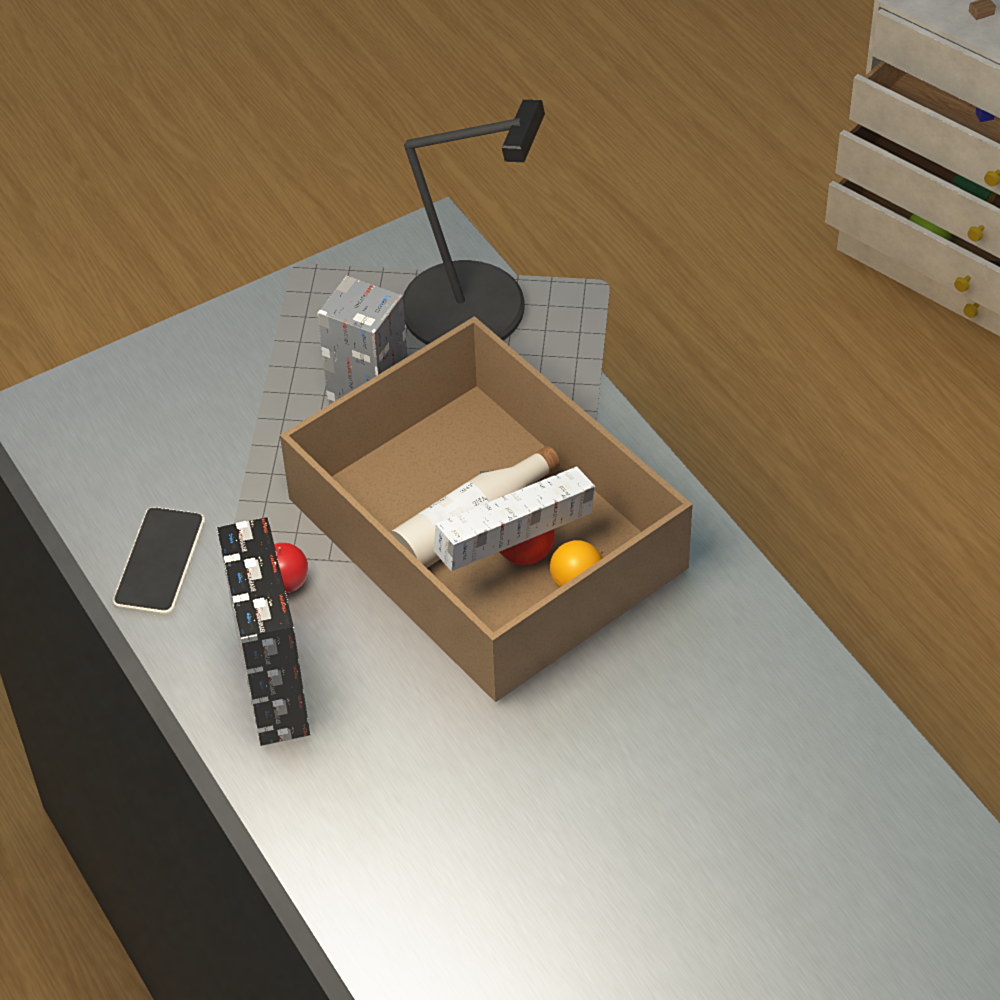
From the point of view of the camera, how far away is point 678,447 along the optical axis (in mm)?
4177

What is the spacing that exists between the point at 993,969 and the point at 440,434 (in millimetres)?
961

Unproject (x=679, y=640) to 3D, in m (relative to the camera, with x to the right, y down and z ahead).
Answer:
(0.210, 0.164, 2.773)

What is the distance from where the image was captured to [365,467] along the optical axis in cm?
294.8

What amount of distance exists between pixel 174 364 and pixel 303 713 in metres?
0.618

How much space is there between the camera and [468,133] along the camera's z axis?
2871 millimetres

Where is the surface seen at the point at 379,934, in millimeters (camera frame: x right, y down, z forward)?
(-129, 465, 2535)

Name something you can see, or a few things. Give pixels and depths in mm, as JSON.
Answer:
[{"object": "phone", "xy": [159, 561], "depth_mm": 2858}]

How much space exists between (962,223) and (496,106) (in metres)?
1.073

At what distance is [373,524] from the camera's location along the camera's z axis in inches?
107.82

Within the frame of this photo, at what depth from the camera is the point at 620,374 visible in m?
4.292

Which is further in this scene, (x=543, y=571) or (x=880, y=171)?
(x=880, y=171)

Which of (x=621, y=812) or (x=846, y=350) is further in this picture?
(x=846, y=350)

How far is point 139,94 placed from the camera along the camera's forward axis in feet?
15.805

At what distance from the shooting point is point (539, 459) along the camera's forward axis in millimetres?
2891

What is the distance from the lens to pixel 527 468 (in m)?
2.882

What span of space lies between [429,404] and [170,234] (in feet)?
5.594

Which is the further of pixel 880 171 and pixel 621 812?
pixel 880 171
